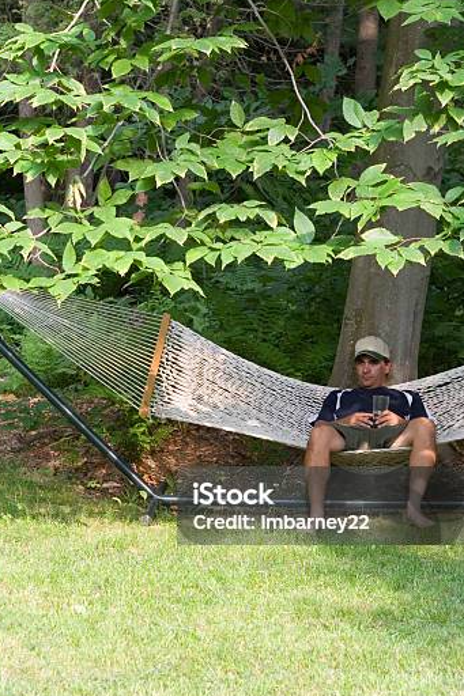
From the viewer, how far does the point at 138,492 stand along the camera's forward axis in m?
10.2

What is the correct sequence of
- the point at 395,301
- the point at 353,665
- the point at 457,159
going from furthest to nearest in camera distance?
1. the point at 457,159
2. the point at 395,301
3. the point at 353,665

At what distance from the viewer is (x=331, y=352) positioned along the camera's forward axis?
11475mm

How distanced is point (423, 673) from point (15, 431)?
641 cm

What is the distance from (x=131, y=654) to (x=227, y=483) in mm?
4357

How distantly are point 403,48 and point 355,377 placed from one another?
4.50 ft

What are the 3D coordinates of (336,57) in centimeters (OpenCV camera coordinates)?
(71, -198, 1798)

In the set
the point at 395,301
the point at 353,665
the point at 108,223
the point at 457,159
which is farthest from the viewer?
the point at 457,159

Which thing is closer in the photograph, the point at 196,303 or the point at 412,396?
the point at 412,396

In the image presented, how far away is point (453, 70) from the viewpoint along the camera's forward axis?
7.63 m

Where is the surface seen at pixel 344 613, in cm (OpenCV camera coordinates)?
(30, 70, 689)

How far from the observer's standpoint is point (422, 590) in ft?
24.2

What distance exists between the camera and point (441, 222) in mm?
8345

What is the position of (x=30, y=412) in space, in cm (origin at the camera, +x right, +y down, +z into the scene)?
(-90, 29, 1181)

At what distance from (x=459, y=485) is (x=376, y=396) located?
1.29 meters

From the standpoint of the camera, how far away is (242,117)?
821 centimetres

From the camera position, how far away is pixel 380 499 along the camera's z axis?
29.5 ft

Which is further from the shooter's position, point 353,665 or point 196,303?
point 196,303

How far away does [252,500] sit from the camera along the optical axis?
377 inches

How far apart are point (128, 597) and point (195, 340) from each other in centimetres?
211

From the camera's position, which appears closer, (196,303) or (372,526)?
(372,526)

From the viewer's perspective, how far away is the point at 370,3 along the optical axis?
8.10 metres

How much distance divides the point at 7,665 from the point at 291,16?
3682 millimetres
